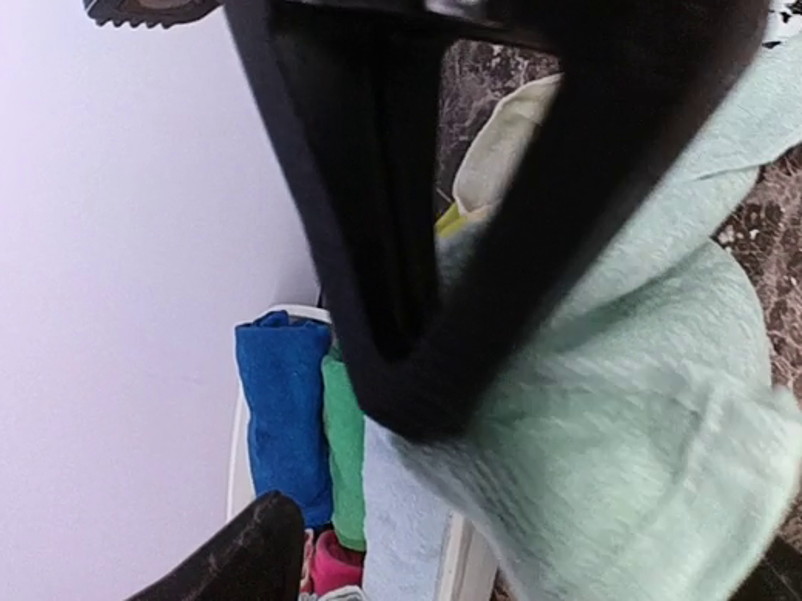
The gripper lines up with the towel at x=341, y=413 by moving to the left.
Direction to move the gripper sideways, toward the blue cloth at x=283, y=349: left.
